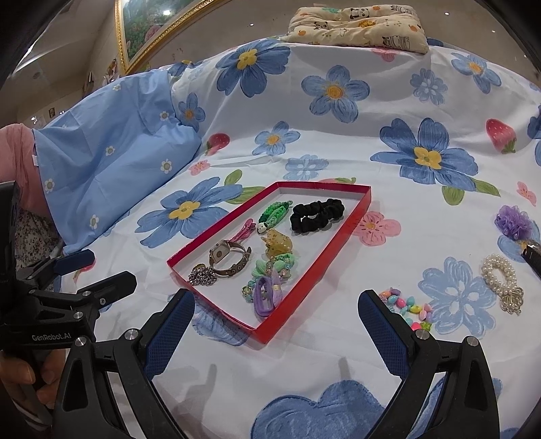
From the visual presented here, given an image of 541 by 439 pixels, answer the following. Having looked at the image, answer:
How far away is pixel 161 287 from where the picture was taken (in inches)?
10.51

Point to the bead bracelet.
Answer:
(407, 307)

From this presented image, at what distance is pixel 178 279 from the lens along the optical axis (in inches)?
10.93

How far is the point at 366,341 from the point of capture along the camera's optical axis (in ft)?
0.495

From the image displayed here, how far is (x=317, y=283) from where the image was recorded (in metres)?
0.221

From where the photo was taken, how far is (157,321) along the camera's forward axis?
0.246ft

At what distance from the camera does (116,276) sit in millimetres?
119

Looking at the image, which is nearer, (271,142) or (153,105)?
(271,142)

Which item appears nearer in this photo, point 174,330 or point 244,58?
point 174,330

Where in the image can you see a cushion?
[358, 25]

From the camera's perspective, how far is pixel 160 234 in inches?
15.98

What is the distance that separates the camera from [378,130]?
447mm

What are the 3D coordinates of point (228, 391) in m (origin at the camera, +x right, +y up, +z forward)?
(-0.038, -0.133, 0.133)

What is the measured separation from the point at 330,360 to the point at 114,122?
3.300ft

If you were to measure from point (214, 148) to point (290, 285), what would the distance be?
2.089 ft

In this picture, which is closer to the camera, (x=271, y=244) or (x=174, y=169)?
(x=271, y=244)

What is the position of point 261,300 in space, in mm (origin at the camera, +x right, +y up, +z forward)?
(-13, -69, 204)

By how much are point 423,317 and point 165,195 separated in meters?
0.660

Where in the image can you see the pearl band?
[500,275]

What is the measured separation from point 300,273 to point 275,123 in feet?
1.653
